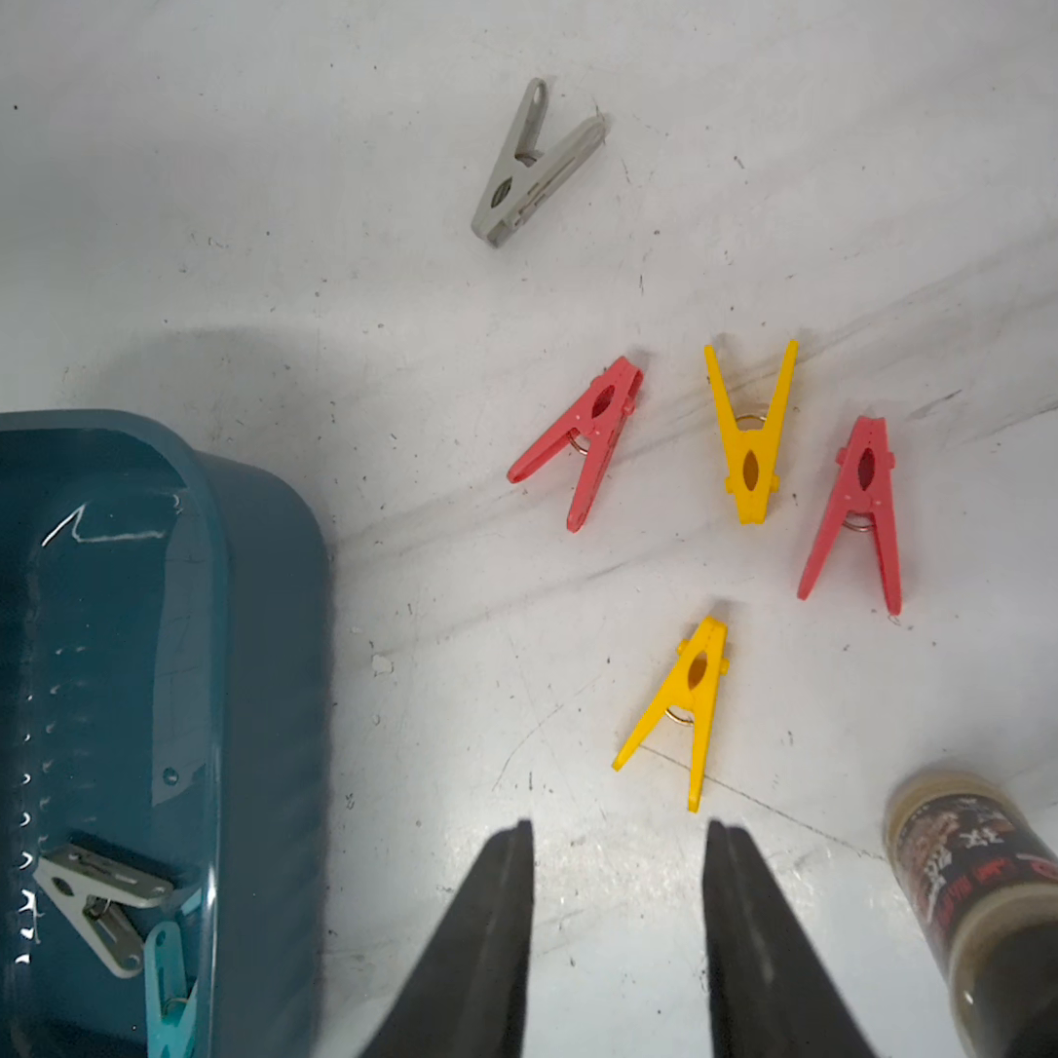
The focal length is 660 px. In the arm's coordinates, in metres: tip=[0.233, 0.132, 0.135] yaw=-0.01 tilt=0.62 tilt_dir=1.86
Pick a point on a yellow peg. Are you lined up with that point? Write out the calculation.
Yellow peg: at (684, 706)
Spot straight below the gripper: (700, 712)
Gap right in the image ≈ -0.005 m
Gap up in the image ≈ 0.001 m
Image right, in the arm's axes = (cos(yaw), sin(yaw)) = (cos(-0.01), sin(-0.01)) = (1.000, -0.010)
Image up, in the arm's axes = (-sin(yaw), cos(yaw)) = (0.010, 1.000)
Move = gap right · image right + gap up · image up = -0.005 · (1.000, -0.010) + 0.001 · (0.010, 1.000) = (-0.005, 0.001) m
New position = tip + move = (0.233, 0.132) + (-0.005, 0.001) = (0.228, 0.133) m
Length of the move = √((-0.005)² + 0.001²) = 0.005 m
Lined up (within 0.02 m)? 0.005 < 0.02, so yes
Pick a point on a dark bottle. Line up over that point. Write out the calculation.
Dark bottle: at (1013, 918)
Spot straight below the gripper: (700, 712)
Gap right in the image ≈ 0.065 m
Gap up in the image ≈ -0.021 m
Image right, in the arm's axes = (cos(yaw), sin(yaw)) = (cos(-0.01), sin(-0.01)) = (1.000, -0.010)
Image up, in the arm's axes = (-sin(yaw), cos(yaw)) = (0.010, 1.000)
Move = gap right · image right + gap up · image up = 0.065 · (1.000, -0.010) + (-0.021) · (0.010, 1.000) = (0.065, -0.022) m
New position = tip + move = (0.233, 0.132) + (0.065, -0.022) = (0.298, 0.110) m
Length of the move = √(0.065² + (-0.022)²) = 0.069 m
Already lined up (within 0.02 m)? 0.069 ≥ 0.02, so no
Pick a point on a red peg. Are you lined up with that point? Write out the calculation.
Red peg: at (586, 443)
Spot straight below the gripper: (700, 712)
Gap right in the image ≈ -0.040 m
Gap up in the image ≈ 0.082 m
Image right, in the arm's axes = (cos(yaw), sin(yaw)) = (cos(-0.01), sin(-0.01)) = (1.000, -0.010)
Image up, in the arm's axes = (-sin(yaw), cos(yaw)) = (0.010, 1.000)
Move = gap right · image right + gap up · image up = -0.040 · (1.000, -0.010) + 0.082 · (0.010, 1.000) = (-0.039, 0.082) m
New position = tip + move = (0.233, 0.132) + (-0.039, 0.082) = (0.194, 0.214) m
Length of the move = √((-0.039)² + 0.082²) = 0.091 m
Lined up (within 0.02 m)? 0.091 ≥ 0.02, so no
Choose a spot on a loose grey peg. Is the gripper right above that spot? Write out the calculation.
Loose grey peg: at (531, 170)
Spot straight below the gripper: (700, 712)
Gap right in the image ≈ -0.060 m
Gap up in the image ≈ 0.174 m
Image right, in the arm's axes = (cos(yaw), sin(yaw)) = (cos(-0.01), sin(-0.01)) = (1.000, -0.010)
Image up, in the arm's axes = (-sin(yaw), cos(yaw)) = (0.010, 1.000)
Move = gap right · image right + gap up · image up = -0.060 · (1.000, -0.010) + 0.174 · (0.010, 1.000) = (-0.058, 0.175) m
New position = tip + move = (0.233, 0.132) + (-0.058, 0.175) = (0.175, 0.307) m
Length of the move = √((-0.058)² + 0.175²) = 0.184 m
Lined up (within 0.02 m)? 0.184 ≥ 0.02, so no
